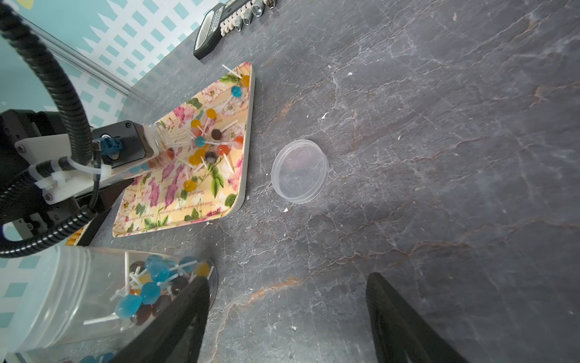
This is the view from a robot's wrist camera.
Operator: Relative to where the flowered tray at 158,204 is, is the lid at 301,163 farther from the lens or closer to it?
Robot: closer
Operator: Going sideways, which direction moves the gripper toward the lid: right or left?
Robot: right
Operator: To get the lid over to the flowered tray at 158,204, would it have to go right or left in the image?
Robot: left
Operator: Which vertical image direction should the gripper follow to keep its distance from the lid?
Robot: down
